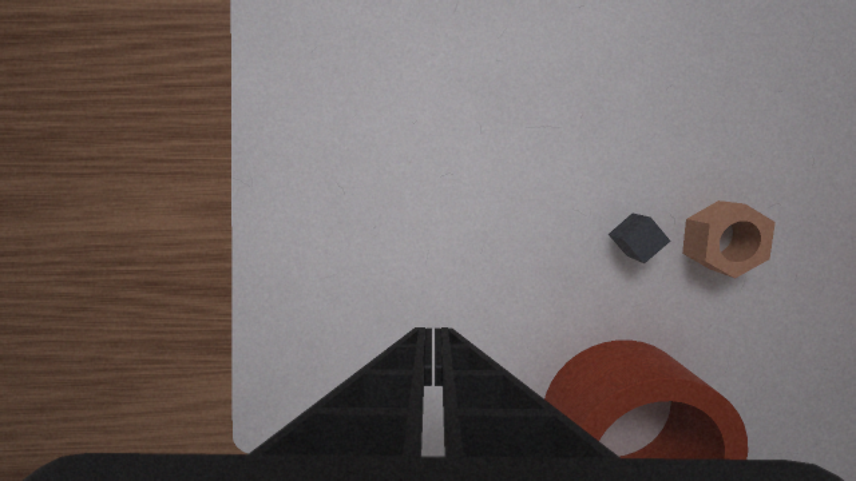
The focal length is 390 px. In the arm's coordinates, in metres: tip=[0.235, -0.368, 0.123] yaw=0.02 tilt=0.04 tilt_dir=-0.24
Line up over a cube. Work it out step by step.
Cube: at (639, 237)
Spot straight below the gripper: (427, 265)
Offset right in the image ≈ 0.122 m
Offset up in the image ≈ 0.022 m
Image right, in the arm's axes = (cos(yaw), sin(yaw)) = (cos(0.02), sin(0.02)) = (1.000, 0.020)
Image up, in the arm's axes = (-sin(yaw), cos(yaw)) = (-0.020, 1.000)
Move = offset right * image right + offset up * image up = 0.122 * (1.000, 0.020) + 0.022 * (-0.020, 1.000) = (0.122, 0.024) m
Target = tip + move = (0.235, -0.368) + (0.122, 0.024) = (0.357, -0.344) m
Length of the move = sqrt(0.122^2 + 0.024^2) = 0.124 m
Lined up already (within 0.02 m)? 0.124 >= 0.02, so no
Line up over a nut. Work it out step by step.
Nut: at (741, 245)
Spot straight below the gripper: (427, 265)
Offset right in the image ≈ 0.193 m
Offset up in the image ≈ 0.013 m
Image right, in the arm's axes = (cos(yaw), sin(yaw)) = (cos(0.02), sin(0.02)) = (1.000, 0.020)
Image up, in the arm's axes = (-sin(yaw), cos(yaw)) = (-0.020, 1.000)
Move = offset right * image right + offset up * image up = 0.193 * (1.000, 0.020) + 0.013 * (-0.020, 1.000) = (0.193, 0.017) m
Target = tip + move = (0.235, -0.368) + (0.193, 0.017) = (0.428, -0.351) m
Length of the move = sqrt(0.193^2 + 0.017^2) = 0.194 m
Lined up already (within 0.02 m)? 0.194 >= 0.02, so no
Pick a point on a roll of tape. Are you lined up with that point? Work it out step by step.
Roll of tape: at (642, 380)
Spot straight below the gripper: (427, 265)
Offset right in the image ≈ 0.117 m
Offset up in the image ≈ -0.053 m
Image right, in the arm's axes = (cos(yaw), sin(yaw)) = (cos(0.02), sin(0.02)) = (1.000, 0.020)
Image up, in the arm's axes = (-sin(yaw), cos(yaw)) = (-0.020, 1.000)
Move = offset right * image right + offset up * image up = 0.117 * (1.000, 0.020) + (-0.053) * (-0.020, 1.000) = (0.118, -0.051) m
Target = tip + move = (0.235, -0.368) + (0.118, -0.051) = (0.353, -0.419) m
Length of the move = sqrt(0.118^2 + (-0.051)^2) = 0.129 m
Lined up (within 0.02 m)? 0.129 >= 0.02, so no
